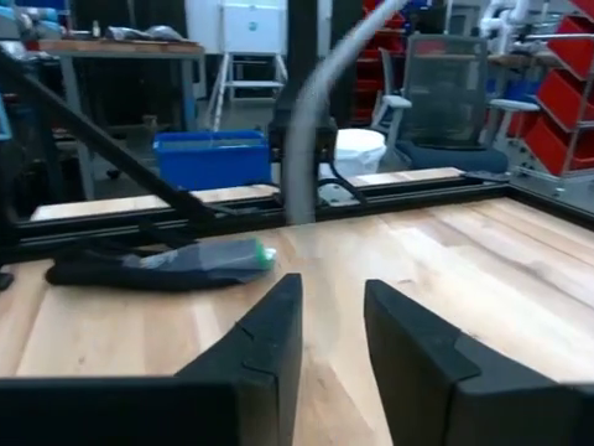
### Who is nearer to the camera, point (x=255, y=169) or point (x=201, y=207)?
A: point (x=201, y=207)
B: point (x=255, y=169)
A: point (x=201, y=207)

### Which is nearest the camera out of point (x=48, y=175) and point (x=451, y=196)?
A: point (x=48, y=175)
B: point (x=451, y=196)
B: point (x=451, y=196)

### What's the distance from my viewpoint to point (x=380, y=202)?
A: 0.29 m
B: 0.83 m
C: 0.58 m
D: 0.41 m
C: 0.58 m

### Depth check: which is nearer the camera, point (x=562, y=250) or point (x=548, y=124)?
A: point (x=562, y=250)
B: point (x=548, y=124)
A: point (x=562, y=250)

